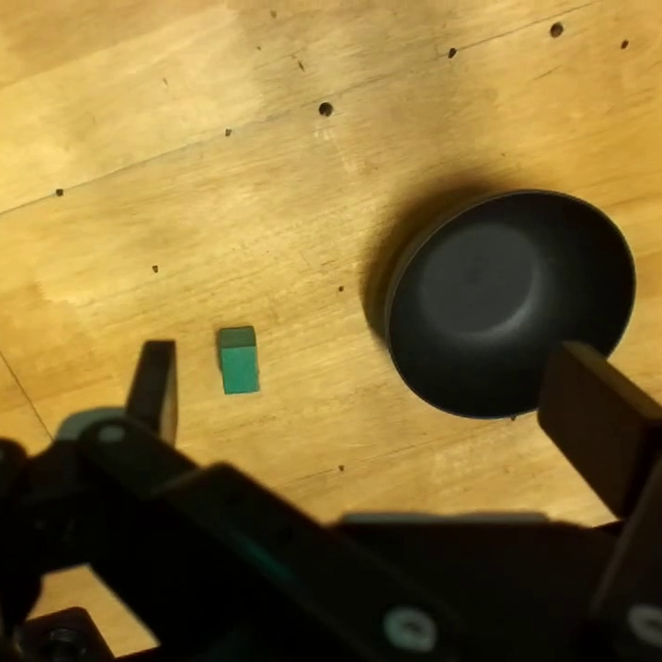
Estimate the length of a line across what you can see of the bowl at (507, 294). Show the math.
Actual span ≈ 18.0 cm
Opposite edges: (402, 377), (615, 225)
Span in the image = sqrt((615 - 402)^2 + (377 - 225)^2) = 262 px
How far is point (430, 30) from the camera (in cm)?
46.5
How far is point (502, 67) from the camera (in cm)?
47.8
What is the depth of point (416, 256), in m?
0.524
